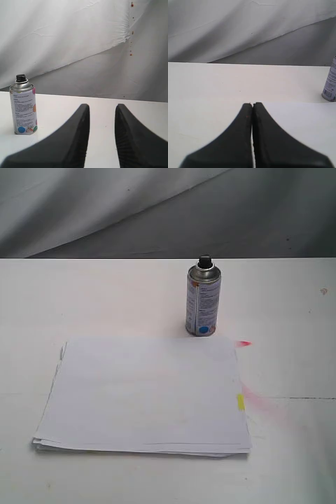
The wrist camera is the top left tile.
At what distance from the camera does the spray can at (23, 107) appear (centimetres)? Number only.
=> 44.4
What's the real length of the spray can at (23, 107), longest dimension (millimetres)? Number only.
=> 163
